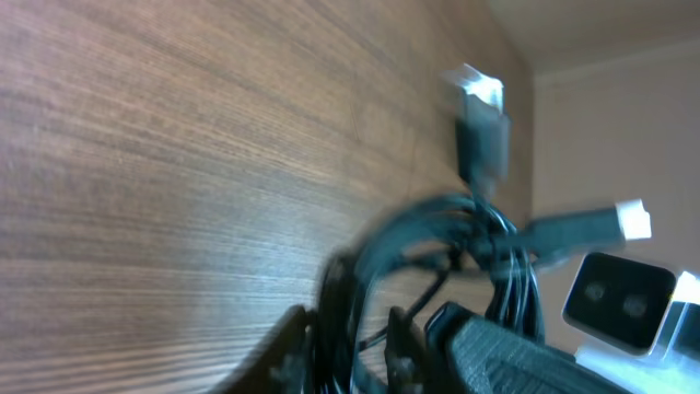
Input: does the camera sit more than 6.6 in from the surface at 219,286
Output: yep
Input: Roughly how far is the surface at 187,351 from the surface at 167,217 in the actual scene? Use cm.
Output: 8.7
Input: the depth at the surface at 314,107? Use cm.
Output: 31.3
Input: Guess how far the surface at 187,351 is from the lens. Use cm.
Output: 22.6
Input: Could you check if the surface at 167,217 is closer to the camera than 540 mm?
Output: yep
